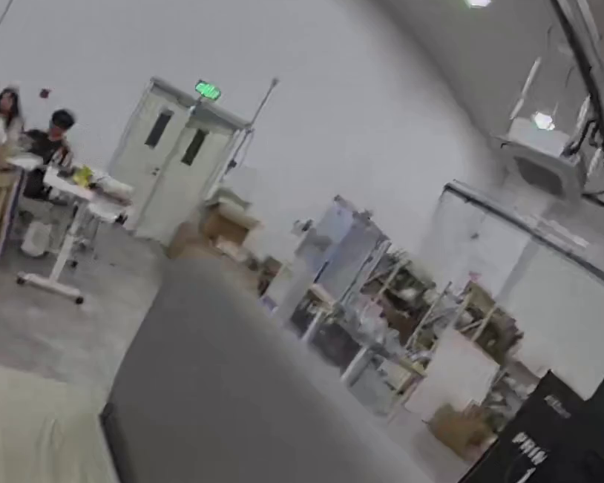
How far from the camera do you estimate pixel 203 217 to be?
19.848 feet

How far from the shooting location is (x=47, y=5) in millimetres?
4138

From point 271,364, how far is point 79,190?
2.309 meters

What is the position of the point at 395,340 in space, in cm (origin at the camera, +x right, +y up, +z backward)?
(93.2, -89.6, -407.5)

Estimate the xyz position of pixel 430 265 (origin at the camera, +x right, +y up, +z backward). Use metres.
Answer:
(2.983, -0.420, -9.772)

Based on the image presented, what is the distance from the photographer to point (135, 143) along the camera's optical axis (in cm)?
540.7

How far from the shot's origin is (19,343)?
1789 mm

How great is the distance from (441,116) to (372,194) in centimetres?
236.9

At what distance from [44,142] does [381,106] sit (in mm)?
5862

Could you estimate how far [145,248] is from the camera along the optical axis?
17.880 feet

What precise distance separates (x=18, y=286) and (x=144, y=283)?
1662mm

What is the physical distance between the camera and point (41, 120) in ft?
14.789

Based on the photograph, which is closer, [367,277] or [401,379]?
[401,379]

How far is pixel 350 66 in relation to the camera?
6.967 metres

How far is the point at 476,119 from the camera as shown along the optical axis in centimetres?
912.5

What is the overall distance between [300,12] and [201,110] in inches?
88.39

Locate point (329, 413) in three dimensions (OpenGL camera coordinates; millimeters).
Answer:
(43, -210, -507)

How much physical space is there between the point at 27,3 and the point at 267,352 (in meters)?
5.485

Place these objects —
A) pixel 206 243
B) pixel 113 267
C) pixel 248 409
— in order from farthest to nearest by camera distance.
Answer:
pixel 206 243 > pixel 113 267 > pixel 248 409

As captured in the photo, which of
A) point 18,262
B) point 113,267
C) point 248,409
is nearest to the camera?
point 248,409

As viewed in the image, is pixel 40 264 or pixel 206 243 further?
pixel 206 243

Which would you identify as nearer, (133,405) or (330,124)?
(133,405)

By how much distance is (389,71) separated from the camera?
7.457m
